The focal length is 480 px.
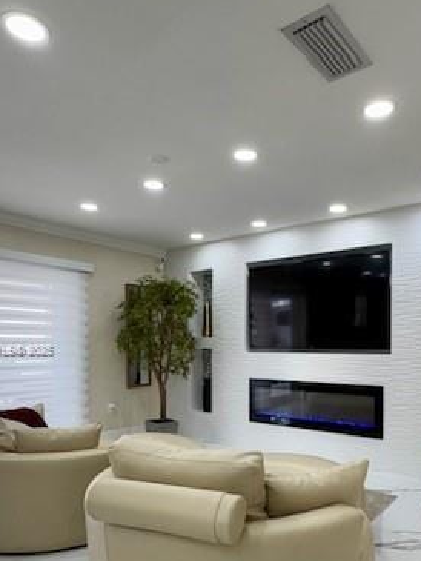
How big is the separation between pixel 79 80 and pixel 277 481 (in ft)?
6.97

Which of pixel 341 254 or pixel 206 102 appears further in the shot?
pixel 341 254

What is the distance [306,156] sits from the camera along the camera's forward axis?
337 cm

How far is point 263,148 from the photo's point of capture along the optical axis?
3285 mm

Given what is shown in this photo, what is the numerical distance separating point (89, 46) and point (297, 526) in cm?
216

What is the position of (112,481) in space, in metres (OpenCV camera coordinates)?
(-0.37, 0.77, 1.74)

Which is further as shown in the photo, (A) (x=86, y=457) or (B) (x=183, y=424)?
(B) (x=183, y=424)

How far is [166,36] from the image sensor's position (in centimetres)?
221

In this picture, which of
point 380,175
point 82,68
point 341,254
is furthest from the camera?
point 341,254

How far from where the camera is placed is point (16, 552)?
105 inches

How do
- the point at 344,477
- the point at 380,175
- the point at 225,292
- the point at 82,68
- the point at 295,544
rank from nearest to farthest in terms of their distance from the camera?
the point at 295,544
the point at 344,477
the point at 82,68
the point at 380,175
the point at 225,292

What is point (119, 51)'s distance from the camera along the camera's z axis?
232 cm

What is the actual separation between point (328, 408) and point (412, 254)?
1.76 meters

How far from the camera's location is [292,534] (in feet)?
4.98

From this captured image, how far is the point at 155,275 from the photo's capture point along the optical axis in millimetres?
6457

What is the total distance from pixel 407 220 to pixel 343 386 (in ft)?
5.62

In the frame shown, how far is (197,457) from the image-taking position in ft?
5.60

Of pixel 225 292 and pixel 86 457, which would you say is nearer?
pixel 86 457

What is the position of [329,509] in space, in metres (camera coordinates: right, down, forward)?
(0.45, 0.86, 1.67)

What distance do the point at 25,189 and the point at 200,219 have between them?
163 centimetres

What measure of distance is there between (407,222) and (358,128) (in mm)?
1794

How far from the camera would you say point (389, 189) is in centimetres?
400

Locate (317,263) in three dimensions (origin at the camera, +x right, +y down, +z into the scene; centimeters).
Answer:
(114, -16, 505)
